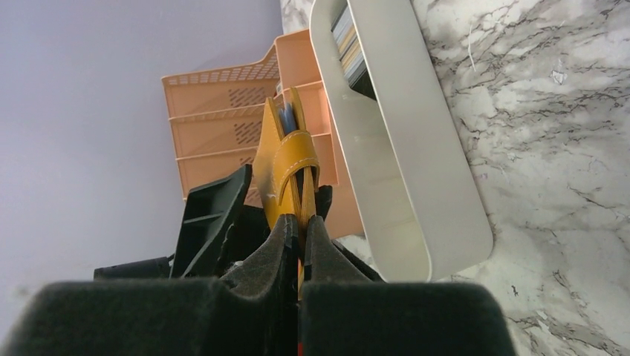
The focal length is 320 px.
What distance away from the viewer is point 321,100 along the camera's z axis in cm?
54.3

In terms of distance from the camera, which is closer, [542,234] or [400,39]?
[542,234]

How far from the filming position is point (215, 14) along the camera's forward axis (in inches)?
28.55

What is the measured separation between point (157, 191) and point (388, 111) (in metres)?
0.63

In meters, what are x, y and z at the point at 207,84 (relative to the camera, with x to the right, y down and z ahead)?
(-0.241, -0.212, 0.709)

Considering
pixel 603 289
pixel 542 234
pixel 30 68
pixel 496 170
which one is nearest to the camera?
pixel 603 289

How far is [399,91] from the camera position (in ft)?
0.98

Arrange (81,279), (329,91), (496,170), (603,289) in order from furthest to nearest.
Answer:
(81,279)
(329,91)
(496,170)
(603,289)

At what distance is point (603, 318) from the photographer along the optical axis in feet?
0.74

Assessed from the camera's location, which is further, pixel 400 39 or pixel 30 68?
pixel 30 68

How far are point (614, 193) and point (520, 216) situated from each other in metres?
0.07

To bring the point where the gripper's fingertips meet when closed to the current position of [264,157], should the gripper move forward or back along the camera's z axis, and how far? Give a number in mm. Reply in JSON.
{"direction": "forward", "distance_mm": 46}

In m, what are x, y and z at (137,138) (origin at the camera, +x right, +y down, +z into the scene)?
(-0.397, -0.092, 0.710)

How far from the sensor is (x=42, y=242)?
67.4 centimetres

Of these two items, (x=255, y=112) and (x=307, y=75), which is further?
(x=255, y=112)

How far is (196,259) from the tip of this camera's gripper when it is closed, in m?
0.09

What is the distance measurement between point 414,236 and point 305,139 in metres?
0.25

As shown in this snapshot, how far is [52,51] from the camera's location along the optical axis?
63.0cm

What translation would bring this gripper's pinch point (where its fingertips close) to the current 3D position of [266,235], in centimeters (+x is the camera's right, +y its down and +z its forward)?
(-3.5, 2.5, 10.8)

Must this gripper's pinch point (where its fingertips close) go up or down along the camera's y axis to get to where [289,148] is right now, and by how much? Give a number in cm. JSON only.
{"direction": "up", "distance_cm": 3.5}

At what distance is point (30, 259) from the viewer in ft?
2.20

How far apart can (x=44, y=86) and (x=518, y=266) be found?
33.23 inches

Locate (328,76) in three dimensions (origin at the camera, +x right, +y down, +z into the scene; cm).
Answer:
(1.4, -12.9, 39.8)

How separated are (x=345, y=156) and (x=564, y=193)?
20.6 centimetres

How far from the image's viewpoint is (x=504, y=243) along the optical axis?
0.948 feet

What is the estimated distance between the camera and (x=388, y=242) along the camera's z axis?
0.36m

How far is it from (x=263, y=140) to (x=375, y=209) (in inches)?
8.01
